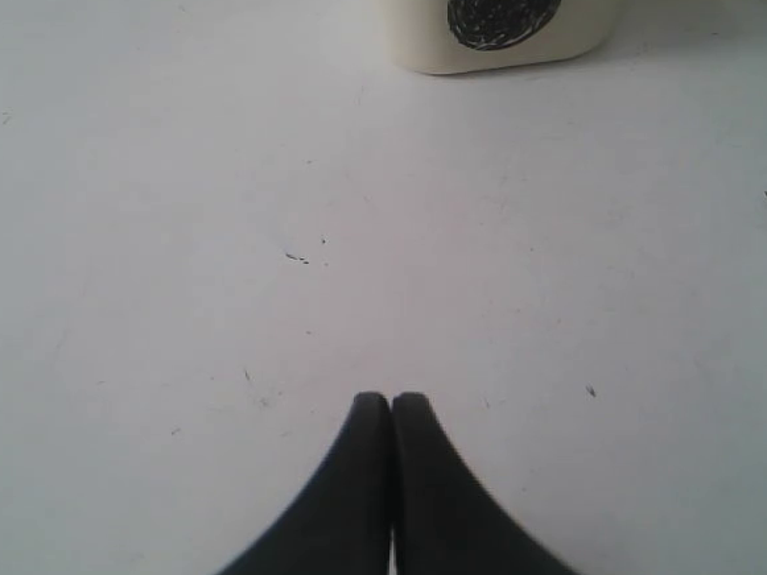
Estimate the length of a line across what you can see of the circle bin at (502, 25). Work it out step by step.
Real size ~ 12.4 cm
Opposite edges: (386, 27), (611, 27)
Size in the image = 611 - 386 = 225 px
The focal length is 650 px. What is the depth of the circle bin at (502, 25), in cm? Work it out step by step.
Depth = focal length * real size / size in the image = 650 * 12.4 / 225 = 35.8 cm
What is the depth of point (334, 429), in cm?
26.3
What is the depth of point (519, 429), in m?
0.255
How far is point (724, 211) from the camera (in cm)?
31.5
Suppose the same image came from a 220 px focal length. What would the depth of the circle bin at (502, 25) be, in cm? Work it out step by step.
Depth = focal length * real size / size in the image = 220 * 12.4 / 225 = 12.1 cm
